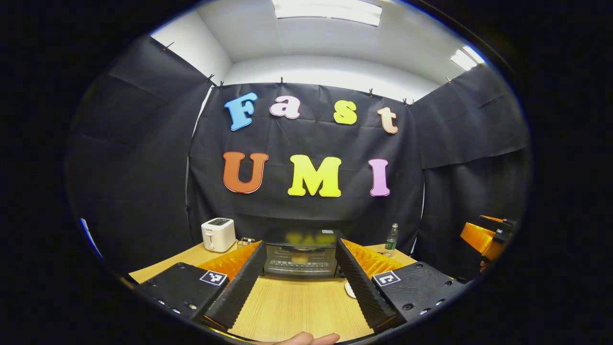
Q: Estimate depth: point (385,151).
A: Around 93.4 cm.
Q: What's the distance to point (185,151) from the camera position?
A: 76.0 cm, roughly.
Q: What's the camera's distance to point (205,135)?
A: It's roughly 86.5 cm from the lens.
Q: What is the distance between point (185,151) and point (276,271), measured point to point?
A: That's roughly 94.1 cm.
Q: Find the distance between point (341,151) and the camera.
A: It's about 96.0 cm away.
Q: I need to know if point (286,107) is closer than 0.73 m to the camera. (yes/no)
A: no
